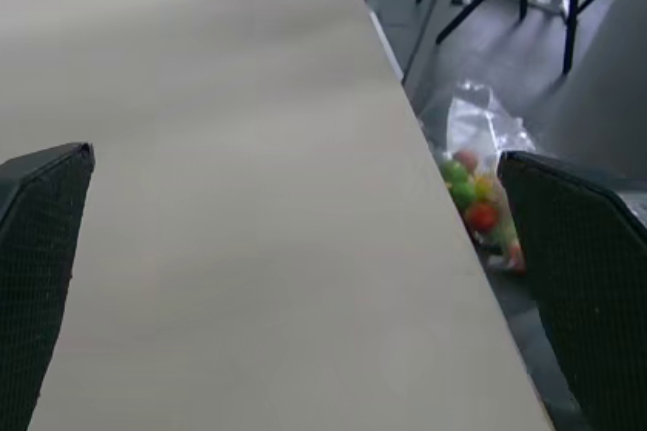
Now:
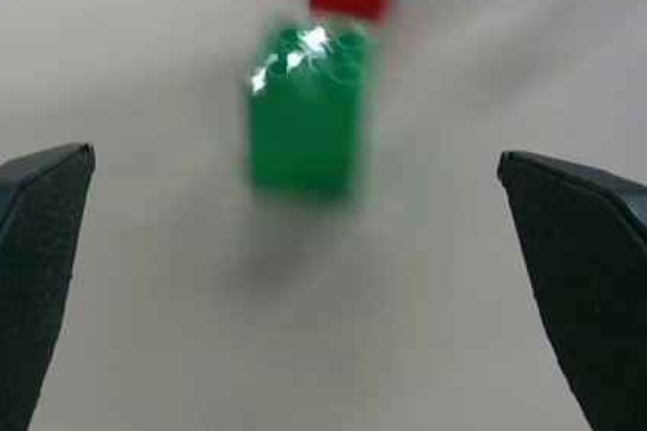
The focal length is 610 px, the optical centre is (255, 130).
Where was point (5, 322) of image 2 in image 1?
on the gripper
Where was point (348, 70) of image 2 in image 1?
moved
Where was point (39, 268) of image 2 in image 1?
on the gripper
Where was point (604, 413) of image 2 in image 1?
on the gripper
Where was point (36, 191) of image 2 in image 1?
on the gripper
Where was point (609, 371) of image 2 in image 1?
on the gripper
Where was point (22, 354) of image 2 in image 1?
on the gripper
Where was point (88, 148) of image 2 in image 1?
on the gripper
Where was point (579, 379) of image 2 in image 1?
on the gripper
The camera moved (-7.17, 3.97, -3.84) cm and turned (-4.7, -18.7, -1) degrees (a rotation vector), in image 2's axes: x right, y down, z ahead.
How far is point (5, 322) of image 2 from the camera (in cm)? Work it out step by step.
Match in image 1: it moves with the camera, so can't triangulate
Estimated depth ≈ 6.8 cm
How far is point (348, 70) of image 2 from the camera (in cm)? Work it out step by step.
Match in image 1: it moved, so can't triangulate
Estimated depth ≈ 16.5 cm
